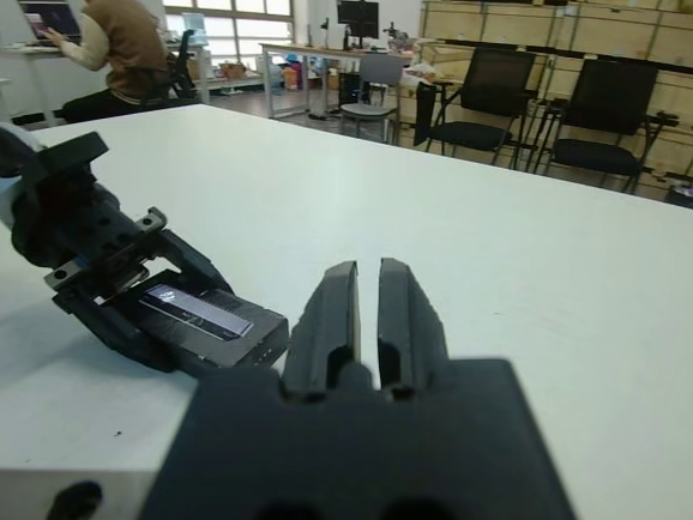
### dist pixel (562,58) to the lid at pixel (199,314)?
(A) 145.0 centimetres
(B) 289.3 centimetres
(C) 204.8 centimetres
(B) 289.3 centimetres

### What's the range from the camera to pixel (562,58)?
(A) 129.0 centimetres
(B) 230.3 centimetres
(B) 230.3 centimetres

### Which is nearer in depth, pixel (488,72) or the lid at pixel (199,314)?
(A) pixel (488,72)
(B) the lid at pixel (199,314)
(B) the lid at pixel (199,314)

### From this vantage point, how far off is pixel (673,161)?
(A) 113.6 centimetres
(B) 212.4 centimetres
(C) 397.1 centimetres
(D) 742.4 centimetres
(B) 212.4 centimetres

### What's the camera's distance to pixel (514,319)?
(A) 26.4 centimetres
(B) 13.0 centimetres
(A) 26.4 centimetres

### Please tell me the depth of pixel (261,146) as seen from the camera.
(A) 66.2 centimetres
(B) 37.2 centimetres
(A) 66.2 centimetres

